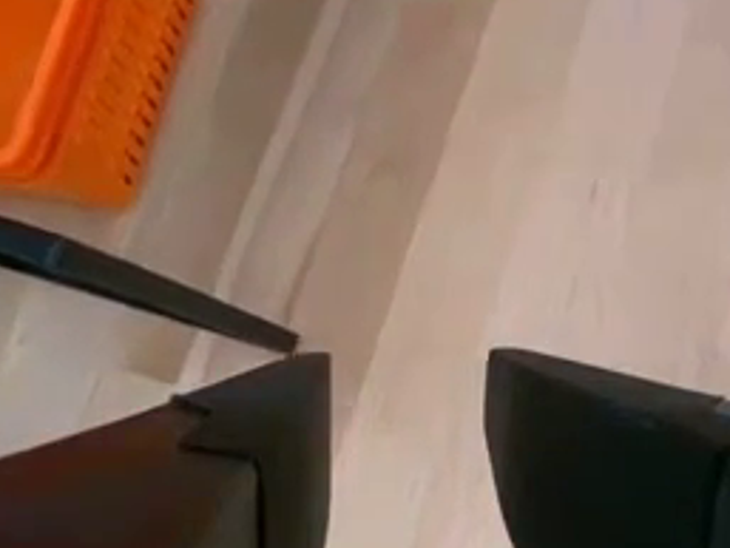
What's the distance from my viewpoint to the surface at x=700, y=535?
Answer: 6.6 centimeters
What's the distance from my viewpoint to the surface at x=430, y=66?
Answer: 47.3 centimeters
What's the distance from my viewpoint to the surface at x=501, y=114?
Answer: 45.8 centimeters
